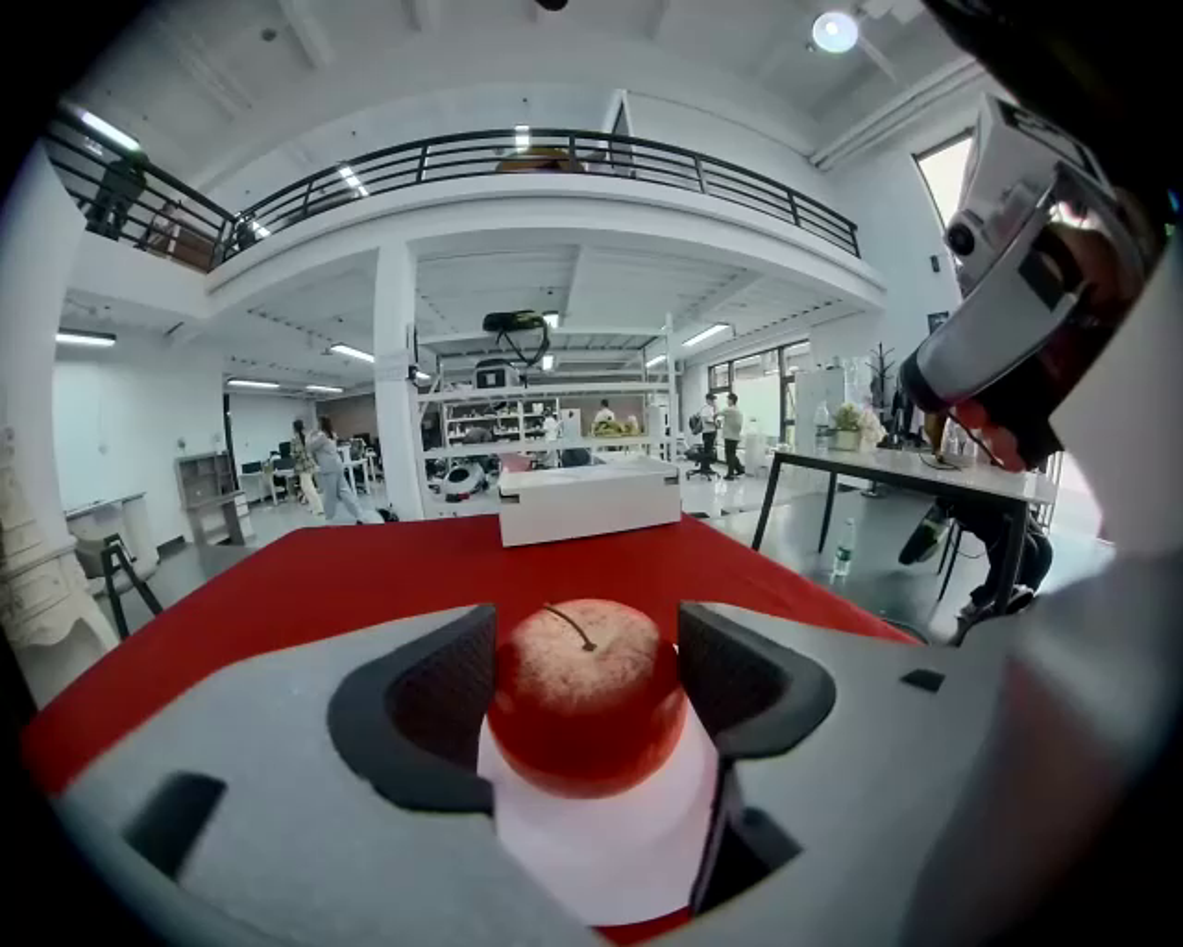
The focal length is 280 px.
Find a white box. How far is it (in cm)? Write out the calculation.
Location: (638, 491)
Edges: (500, 511), (679, 487)
Span in the image = sqrt((679 - 500)^2 + (511 - 487)^2) = 181 px
True span: about 23.7 cm
Depth = focal length * true span / span in the image = 280 * 23.7 / 181 = 36.7 cm
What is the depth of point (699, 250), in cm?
193.8
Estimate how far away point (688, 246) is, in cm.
189.9
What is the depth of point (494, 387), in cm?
204.4
